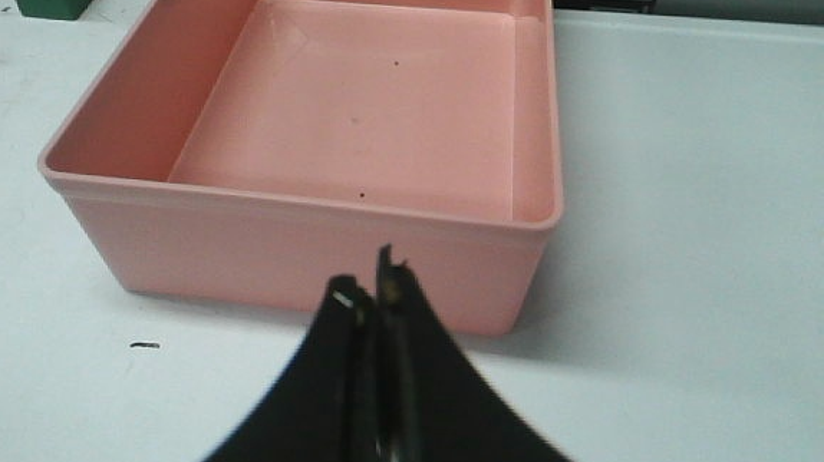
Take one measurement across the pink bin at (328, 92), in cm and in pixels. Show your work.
Actual size: about 23.5 cm
Opposite edges: (85, 94), (555, 115)
Size in pixels = sqrt((555 - 85)^2 + (115 - 94)^2) = 470 px
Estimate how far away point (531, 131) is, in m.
0.397
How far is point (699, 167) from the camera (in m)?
0.454
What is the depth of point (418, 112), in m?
0.495
